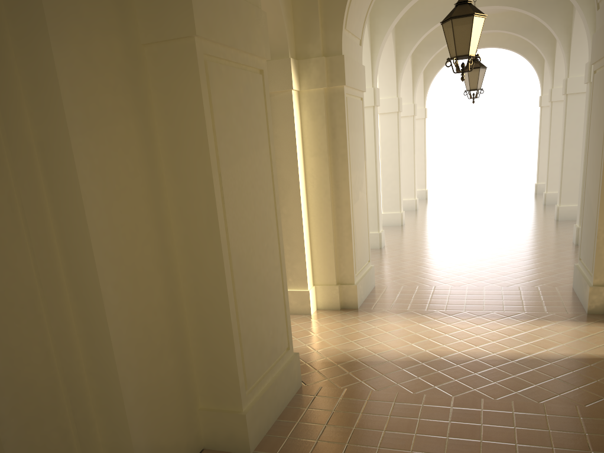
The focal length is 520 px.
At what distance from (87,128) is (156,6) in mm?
1173

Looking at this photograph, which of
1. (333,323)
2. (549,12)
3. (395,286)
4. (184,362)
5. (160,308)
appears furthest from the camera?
(549,12)

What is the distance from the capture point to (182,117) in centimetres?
430

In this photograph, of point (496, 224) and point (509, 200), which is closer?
point (496, 224)

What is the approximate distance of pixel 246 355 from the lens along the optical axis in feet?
15.5

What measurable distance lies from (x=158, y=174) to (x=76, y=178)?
92 cm

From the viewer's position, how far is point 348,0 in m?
8.21

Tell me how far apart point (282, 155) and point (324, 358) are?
3.36m

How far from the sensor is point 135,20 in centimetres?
421

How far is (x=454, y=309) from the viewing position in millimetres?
8331

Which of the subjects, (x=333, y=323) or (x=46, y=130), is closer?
(x=46, y=130)

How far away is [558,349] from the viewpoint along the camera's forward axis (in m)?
6.43

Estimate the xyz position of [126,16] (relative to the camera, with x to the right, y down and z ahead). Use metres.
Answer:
(-1.30, -1.53, 4.12)

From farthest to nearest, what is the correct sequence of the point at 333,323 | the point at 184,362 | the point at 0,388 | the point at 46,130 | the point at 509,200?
the point at 509,200 > the point at 333,323 > the point at 184,362 > the point at 46,130 > the point at 0,388

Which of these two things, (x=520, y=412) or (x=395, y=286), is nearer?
(x=520, y=412)

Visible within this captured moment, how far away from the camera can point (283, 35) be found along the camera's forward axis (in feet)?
26.5

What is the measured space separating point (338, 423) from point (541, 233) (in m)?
11.1

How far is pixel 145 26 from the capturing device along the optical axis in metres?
4.23

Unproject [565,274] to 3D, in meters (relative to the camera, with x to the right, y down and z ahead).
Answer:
(5.03, 0.92, 9.86)

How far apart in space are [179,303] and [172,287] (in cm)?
17

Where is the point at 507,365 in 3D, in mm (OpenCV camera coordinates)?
(2495, 1666, 6081)

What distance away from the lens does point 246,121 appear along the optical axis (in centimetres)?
496

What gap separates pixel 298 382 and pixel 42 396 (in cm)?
308
